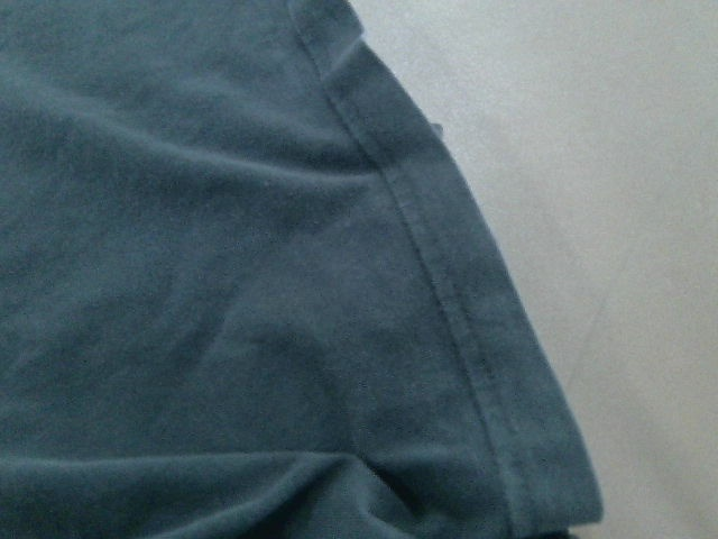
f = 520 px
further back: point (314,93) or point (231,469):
point (314,93)
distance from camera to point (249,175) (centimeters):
18
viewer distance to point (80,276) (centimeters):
17
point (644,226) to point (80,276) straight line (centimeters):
19
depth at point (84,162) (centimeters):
19
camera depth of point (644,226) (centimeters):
17
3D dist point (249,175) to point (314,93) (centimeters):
4
